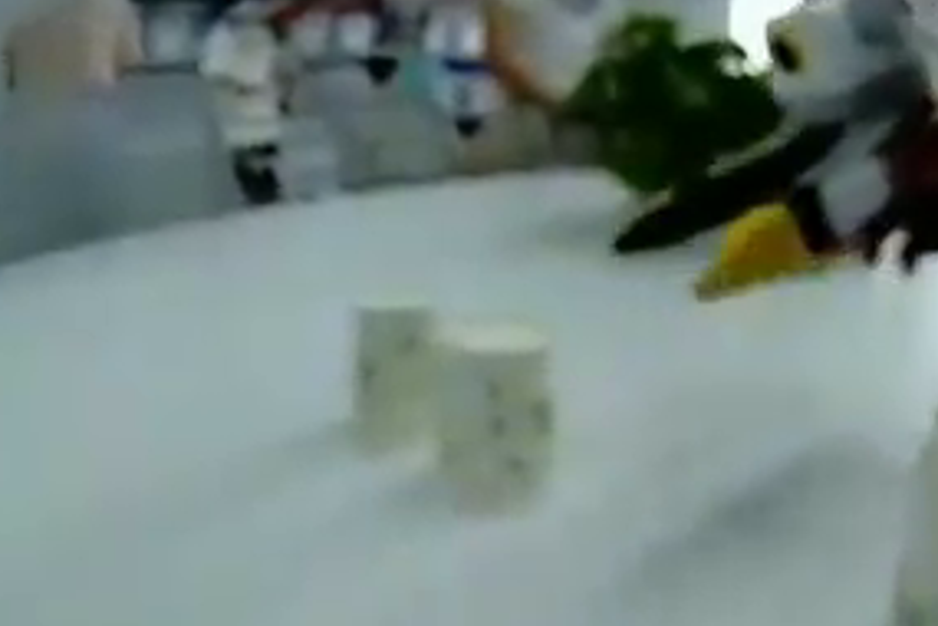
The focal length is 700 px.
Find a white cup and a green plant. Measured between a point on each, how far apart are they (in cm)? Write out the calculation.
White cup: at (396, 334), depth ≈ 37.1 cm
Green plant: at (666, 103), depth ≈ 74.7 cm
Difference in the image plane ≈ 37.8 cm
Depth difference = 74.7 − 37.1 = 37.6 cm
Straight-line distance = √(difference in the image plane² + depth difference²) = √(37.8² + 37.6²) = 53.3 cm
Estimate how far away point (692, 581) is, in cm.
30.0
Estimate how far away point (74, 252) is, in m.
0.872
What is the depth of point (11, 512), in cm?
31.1
